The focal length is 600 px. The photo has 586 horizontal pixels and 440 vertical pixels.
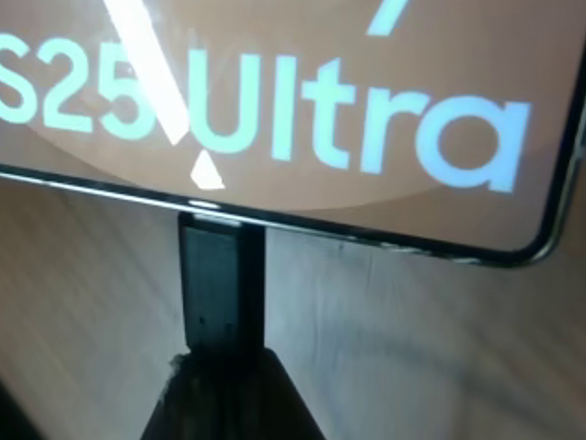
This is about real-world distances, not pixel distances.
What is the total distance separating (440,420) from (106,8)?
0.710ft

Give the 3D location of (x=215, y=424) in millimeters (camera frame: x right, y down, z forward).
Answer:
(-10, 25, 75)

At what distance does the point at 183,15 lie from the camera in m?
0.07

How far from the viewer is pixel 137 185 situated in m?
0.08

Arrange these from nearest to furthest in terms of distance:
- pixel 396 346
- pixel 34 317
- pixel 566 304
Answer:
pixel 566 304 < pixel 396 346 < pixel 34 317

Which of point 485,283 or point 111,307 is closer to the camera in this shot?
point 485,283

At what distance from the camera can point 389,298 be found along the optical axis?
0.24 meters

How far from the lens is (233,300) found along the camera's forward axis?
8.8 cm

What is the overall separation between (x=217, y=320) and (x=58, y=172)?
3.2cm

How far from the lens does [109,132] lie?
0.07 m

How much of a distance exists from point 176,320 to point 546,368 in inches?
5.97

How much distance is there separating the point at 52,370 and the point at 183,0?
29.3 centimetres

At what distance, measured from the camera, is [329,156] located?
7.0 cm

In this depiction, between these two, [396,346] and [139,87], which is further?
[396,346]

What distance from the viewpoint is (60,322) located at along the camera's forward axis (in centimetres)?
30.7

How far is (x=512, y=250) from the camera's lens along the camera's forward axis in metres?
0.07

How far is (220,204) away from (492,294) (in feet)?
0.58

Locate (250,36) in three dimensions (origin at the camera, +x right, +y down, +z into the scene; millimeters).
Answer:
(-5, -21, 66)

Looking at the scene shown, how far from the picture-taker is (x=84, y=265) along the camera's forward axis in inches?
11.65

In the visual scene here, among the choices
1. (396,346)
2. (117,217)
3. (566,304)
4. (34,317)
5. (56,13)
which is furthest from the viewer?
(34,317)

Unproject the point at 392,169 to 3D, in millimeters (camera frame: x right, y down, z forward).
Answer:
(11, -6, 69)

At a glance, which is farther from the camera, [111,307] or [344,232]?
[111,307]

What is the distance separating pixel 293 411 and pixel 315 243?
174 millimetres
